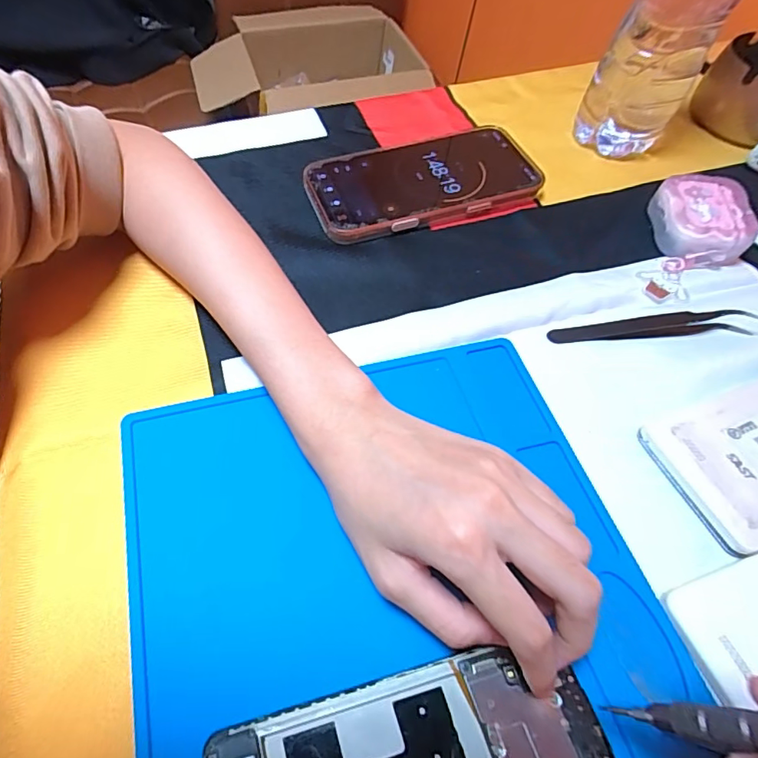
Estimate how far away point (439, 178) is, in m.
0.36
